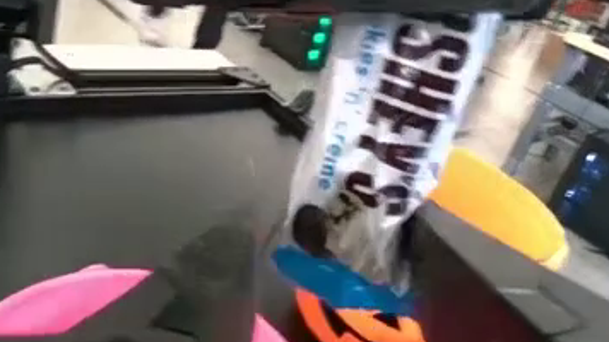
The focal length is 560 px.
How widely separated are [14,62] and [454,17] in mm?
555

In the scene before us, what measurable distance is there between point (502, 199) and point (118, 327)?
43.0cm

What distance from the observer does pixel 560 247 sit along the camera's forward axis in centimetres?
37.8

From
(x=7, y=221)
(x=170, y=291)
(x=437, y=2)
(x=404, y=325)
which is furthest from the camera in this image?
(x=7, y=221)

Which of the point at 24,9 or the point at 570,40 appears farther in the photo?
the point at 570,40

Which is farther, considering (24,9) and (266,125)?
(266,125)

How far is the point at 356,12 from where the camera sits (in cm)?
10.3

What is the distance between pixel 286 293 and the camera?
45.9 centimetres

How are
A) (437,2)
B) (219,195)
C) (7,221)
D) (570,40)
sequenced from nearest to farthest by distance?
(437,2)
(7,221)
(219,195)
(570,40)

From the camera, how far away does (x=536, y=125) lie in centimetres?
337.1

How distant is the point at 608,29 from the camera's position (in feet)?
10.009

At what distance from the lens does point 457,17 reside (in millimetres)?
100

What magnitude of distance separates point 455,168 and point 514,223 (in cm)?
6.4

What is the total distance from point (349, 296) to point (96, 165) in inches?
18.38

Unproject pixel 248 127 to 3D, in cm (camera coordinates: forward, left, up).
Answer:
(71.3, 7.2, 5.7)

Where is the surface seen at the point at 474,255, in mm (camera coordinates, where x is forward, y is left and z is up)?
(83, -25, -12)

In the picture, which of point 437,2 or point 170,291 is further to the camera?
point 437,2

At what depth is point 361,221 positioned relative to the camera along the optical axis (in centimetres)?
10.9

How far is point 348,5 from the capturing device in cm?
10.2

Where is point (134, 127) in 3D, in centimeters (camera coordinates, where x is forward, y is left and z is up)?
(61.6, 19.2, 5.0)

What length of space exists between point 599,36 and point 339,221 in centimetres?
338.1

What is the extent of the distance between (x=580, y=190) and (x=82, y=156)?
3.016 metres

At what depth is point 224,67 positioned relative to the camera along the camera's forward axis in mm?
806
